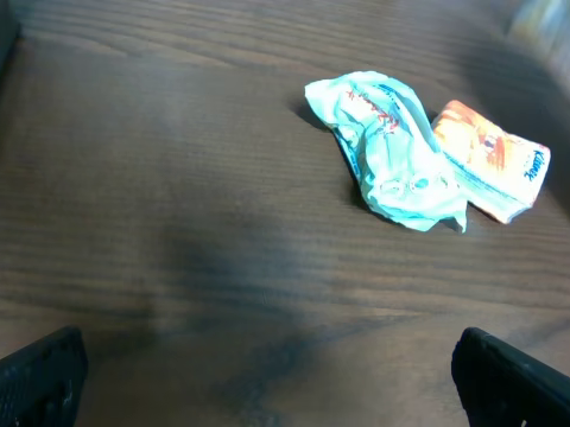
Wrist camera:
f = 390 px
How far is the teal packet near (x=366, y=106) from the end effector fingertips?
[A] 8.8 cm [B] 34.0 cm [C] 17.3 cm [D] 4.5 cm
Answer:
C
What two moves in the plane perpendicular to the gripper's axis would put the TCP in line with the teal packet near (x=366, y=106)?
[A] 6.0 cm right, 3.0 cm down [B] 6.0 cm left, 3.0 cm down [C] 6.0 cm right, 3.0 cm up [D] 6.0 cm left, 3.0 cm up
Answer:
C
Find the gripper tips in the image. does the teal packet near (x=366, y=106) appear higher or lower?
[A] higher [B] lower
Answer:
A
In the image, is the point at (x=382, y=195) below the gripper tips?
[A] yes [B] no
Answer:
B
